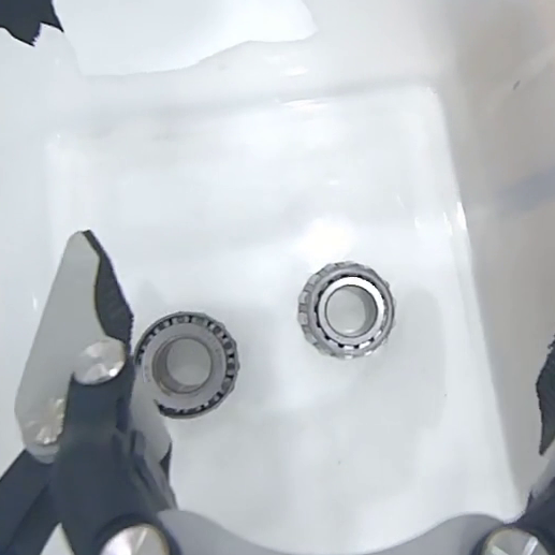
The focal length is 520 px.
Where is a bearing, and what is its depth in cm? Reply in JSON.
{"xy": [347, 312], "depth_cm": 20.3}
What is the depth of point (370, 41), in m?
0.19
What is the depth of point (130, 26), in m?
0.15
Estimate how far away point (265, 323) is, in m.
0.21
